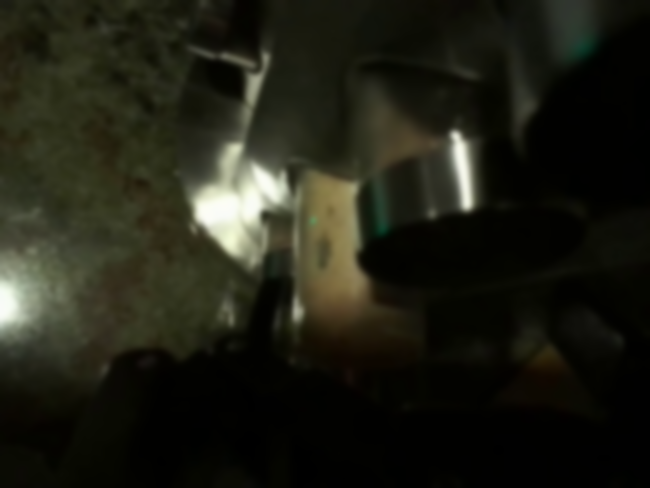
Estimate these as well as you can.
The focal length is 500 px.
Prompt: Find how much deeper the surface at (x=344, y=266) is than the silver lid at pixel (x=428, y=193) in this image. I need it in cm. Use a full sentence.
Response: The depth offset of the surface at (x=344, y=266) relative to the silver lid at pixel (x=428, y=193) is 5.4 cm.

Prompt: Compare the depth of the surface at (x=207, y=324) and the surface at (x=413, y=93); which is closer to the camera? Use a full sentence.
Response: Between the surface at (x=207, y=324) and the surface at (x=413, y=93), the one closer to the camera is the surface at (x=413, y=93).

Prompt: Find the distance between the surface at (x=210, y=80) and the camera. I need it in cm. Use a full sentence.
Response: From the viewpoint of this photo, the surface at (x=210, y=80) is 26.1 cm away.

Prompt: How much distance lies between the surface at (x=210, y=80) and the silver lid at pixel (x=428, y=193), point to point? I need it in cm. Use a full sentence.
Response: The straight-line distance between the surface at (x=210, y=80) and the silver lid at pixel (x=428, y=193) is 20.3 cm.

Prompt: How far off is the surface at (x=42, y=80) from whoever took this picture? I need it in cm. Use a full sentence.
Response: The distance between the lens and the surface at (x=42, y=80) is 26.2 cm.

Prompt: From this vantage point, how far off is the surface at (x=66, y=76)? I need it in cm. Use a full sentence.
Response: From where the picture was taken, the surface at (x=66, y=76) is about 26.6 cm away.

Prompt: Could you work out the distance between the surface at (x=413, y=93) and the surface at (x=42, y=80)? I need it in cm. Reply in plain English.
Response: Straight-line distance, the surface at (x=413, y=93) to the surface at (x=42, y=80): 23.9 cm.

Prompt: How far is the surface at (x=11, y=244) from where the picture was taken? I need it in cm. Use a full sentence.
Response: Looking through the camera, the surface at (x=11, y=244) is about 24.3 cm away.

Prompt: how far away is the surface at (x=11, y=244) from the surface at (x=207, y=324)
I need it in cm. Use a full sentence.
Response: A string stretched from the surface at (x=207, y=324) to the surface at (x=11, y=244) would measure 10.3 cm.

